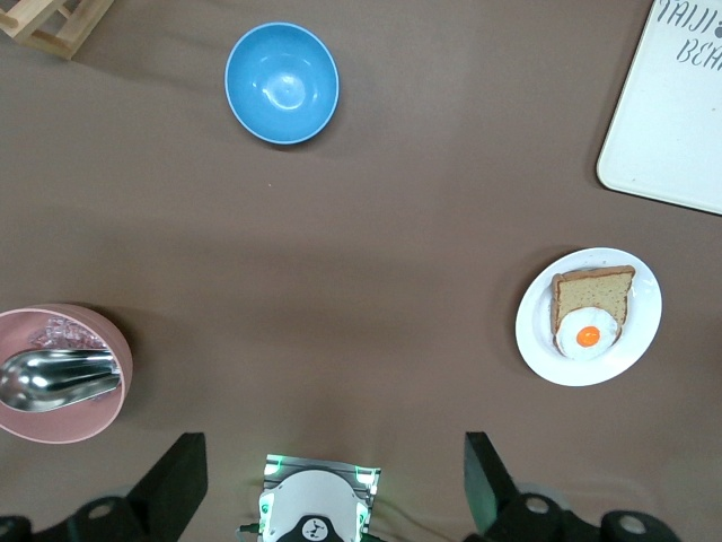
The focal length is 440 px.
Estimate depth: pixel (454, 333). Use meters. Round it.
0.68 meters
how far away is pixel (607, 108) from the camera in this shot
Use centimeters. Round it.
60 centimeters
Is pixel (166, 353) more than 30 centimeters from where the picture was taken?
Yep
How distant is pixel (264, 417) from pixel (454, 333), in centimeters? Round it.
33 centimeters
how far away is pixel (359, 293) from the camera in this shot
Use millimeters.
655 millimeters
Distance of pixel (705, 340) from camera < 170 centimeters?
Yep
